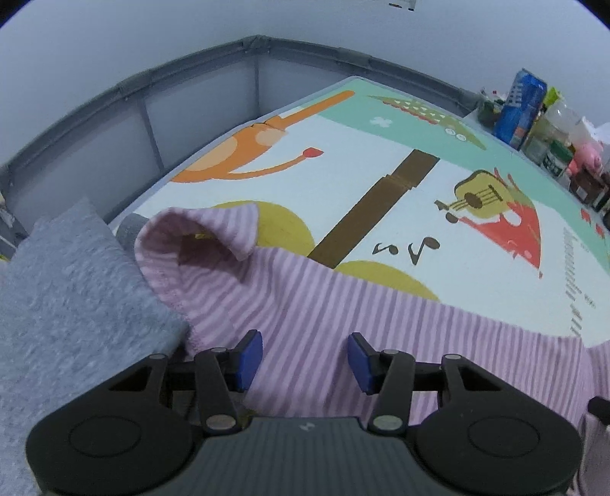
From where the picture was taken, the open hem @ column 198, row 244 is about one hundred eighty-seven millimetres away.
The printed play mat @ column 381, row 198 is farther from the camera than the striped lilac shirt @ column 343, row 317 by seventy-seven millimetres.
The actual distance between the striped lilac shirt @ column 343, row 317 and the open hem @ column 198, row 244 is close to one hundred nine millimetres.
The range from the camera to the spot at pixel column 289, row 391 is one hundred fifty-one millimetres.
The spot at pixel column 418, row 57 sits nine hundred sixteen millimetres from the camera.
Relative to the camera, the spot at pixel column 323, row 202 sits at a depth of two hundred fifty-four millimetres.
